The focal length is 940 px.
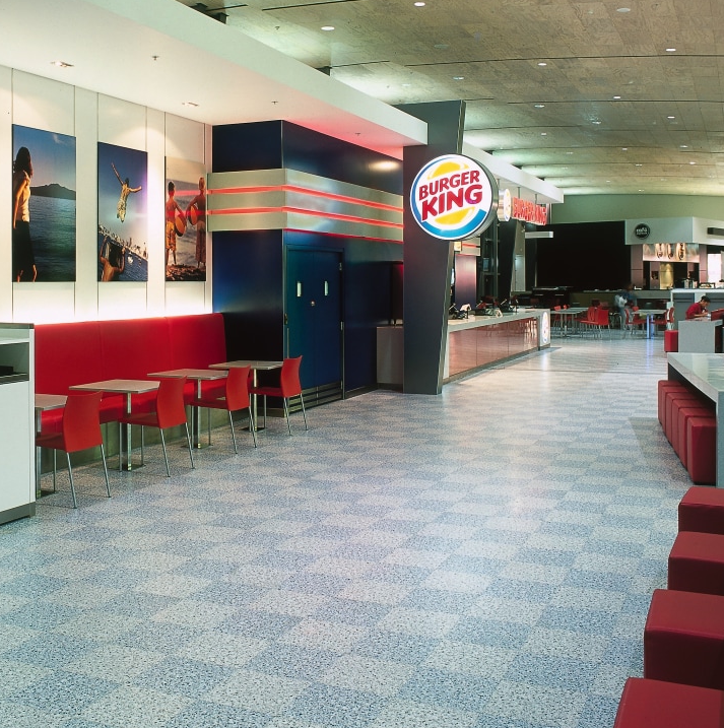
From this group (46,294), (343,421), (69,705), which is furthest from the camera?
(343,421)

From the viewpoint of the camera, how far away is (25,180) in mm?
7783

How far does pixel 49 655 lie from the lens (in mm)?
3764

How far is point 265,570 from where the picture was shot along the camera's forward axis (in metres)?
4.99

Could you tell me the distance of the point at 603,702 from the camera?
11.6 feet

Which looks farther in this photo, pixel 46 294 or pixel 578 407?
pixel 578 407

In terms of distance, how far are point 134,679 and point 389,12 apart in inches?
298

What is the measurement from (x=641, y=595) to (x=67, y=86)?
638 centimetres

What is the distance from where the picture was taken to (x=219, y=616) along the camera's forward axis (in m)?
4.27

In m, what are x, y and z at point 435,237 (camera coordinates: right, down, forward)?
(0.95, -1.70, 12.62)

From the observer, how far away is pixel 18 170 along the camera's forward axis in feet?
25.3

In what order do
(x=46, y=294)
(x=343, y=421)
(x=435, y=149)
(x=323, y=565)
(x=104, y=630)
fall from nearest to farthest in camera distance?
(x=104, y=630), (x=323, y=565), (x=46, y=294), (x=343, y=421), (x=435, y=149)

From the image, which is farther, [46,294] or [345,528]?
[46,294]

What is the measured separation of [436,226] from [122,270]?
4667 mm

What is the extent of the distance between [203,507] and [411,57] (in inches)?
278

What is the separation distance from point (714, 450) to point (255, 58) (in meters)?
4.78

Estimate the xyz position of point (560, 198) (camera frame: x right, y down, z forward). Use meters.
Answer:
(5.63, -4.80, 27.55)

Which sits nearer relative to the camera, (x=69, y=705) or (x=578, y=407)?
(x=69, y=705)

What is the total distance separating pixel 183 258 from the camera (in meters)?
10.2

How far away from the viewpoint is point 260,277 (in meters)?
10.5

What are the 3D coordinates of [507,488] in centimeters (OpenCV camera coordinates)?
(103, 89, 712)

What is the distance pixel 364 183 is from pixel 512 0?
403 centimetres

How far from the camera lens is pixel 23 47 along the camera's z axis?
6762mm
